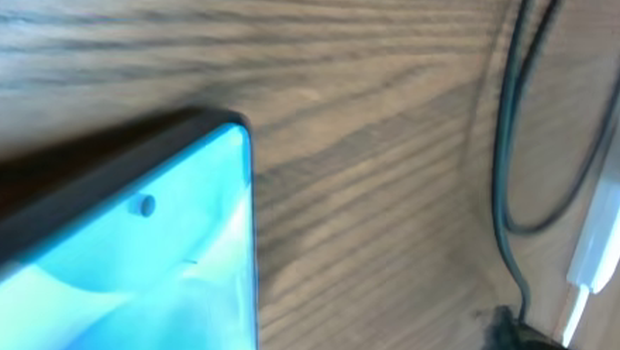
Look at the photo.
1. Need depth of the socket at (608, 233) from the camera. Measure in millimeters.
The depth is 383 millimeters.
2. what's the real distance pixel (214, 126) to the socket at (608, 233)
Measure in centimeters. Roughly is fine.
Looks like 40 centimeters.
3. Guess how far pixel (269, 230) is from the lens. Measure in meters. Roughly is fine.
Around 0.12 meters.
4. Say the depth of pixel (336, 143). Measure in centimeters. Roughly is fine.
It's roughly 13 centimeters from the lens.
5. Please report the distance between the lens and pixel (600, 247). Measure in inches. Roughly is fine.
That's 15 inches.
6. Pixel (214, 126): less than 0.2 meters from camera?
Yes
